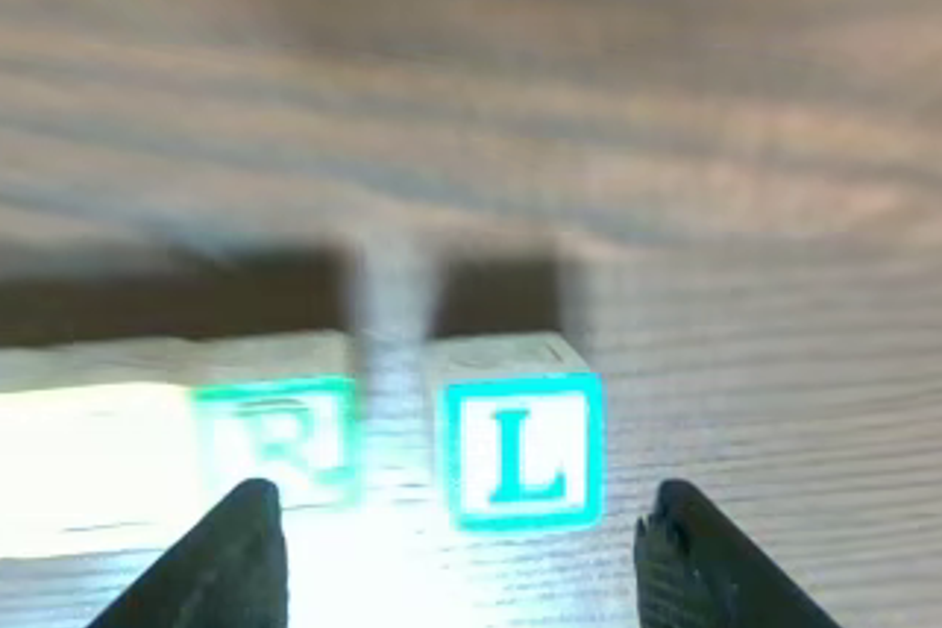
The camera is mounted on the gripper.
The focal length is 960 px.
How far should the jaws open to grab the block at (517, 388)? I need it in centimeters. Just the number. 3.1
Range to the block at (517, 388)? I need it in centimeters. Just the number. 17.6
